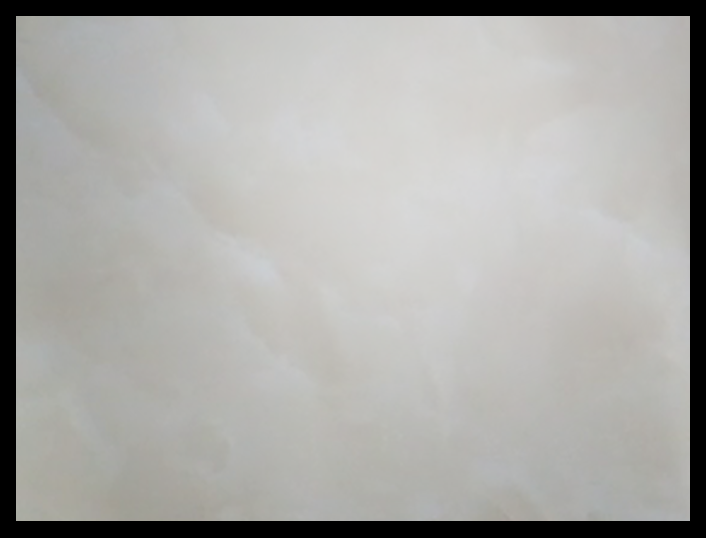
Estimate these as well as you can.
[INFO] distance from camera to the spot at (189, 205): 20.4 centimetres
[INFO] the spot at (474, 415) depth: 21.8 centimetres
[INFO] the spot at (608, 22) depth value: 23.1 centimetres
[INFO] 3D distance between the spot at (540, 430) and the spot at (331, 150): 8.0 centimetres
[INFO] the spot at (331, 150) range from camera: 21.2 centimetres
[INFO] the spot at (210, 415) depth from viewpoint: 20.4 centimetres
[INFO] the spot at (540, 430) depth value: 22.1 centimetres
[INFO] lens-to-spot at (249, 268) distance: 20.7 centimetres
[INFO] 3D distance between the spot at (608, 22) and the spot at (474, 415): 10.2 centimetres
